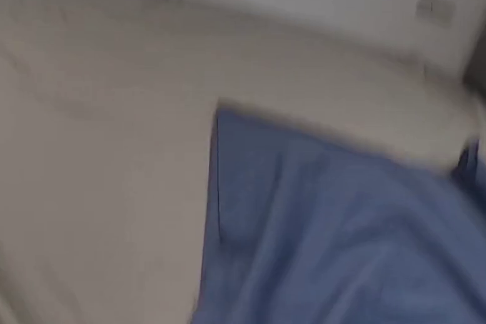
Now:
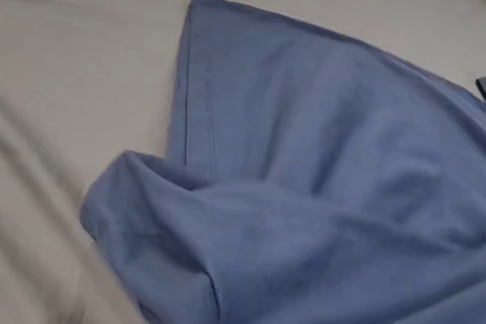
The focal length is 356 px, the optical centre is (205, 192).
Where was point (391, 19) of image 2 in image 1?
[375, 132]
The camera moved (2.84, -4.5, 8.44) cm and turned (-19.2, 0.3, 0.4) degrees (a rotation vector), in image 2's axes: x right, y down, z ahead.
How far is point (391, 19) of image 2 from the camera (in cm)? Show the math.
Same point in image 1: (375, 132)
Lens distortion: too large to triangulate
Depth ≈ 45.6 cm
